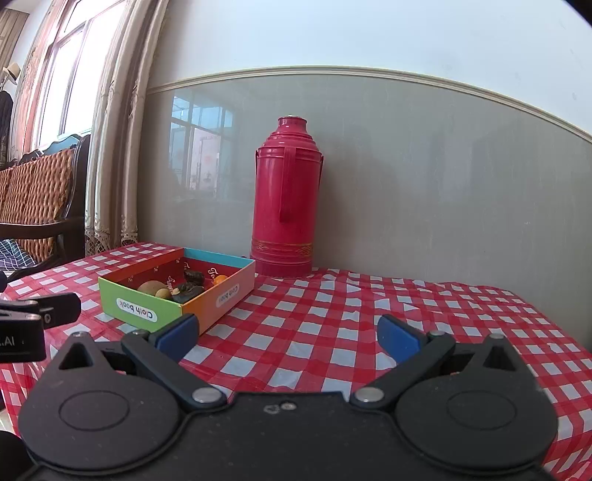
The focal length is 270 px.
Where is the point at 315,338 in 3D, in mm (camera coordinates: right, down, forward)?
(34, 116, 353)

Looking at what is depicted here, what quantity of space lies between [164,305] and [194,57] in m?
0.84

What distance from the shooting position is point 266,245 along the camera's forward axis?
58.4 centimetres

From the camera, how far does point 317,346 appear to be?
333 mm

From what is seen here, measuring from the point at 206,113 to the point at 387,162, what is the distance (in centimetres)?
53.5

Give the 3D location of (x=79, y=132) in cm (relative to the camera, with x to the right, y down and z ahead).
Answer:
(-92.3, -52.0, 86.4)

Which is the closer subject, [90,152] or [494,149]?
[494,149]

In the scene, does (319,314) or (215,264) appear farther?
(215,264)

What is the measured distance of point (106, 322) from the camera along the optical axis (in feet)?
1.02

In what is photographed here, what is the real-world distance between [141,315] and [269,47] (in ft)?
2.54

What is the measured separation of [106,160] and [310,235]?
2.180ft

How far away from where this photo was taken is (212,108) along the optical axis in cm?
72.0

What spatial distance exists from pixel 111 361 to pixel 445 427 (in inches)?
3.82

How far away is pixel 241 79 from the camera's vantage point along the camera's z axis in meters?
0.68

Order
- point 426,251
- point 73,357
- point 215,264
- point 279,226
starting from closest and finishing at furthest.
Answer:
point 73,357, point 215,264, point 279,226, point 426,251

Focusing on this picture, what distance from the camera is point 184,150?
76.5 centimetres

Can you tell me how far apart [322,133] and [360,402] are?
2.279 feet

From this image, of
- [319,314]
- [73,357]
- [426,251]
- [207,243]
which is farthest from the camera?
[207,243]

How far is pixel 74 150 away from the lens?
0.74 meters

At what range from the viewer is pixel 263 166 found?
1.854 feet

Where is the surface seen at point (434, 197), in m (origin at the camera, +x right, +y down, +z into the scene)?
(0.362, -0.135, 0.615)

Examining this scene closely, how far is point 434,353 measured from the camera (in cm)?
7.4

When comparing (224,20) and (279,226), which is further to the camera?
(224,20)
